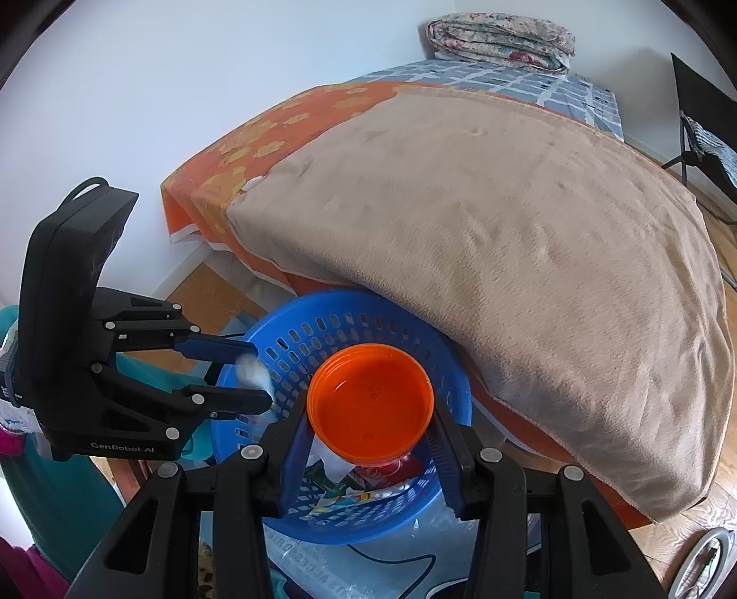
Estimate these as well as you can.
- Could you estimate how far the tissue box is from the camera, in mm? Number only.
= can't see any tissue box
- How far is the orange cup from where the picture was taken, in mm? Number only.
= 111
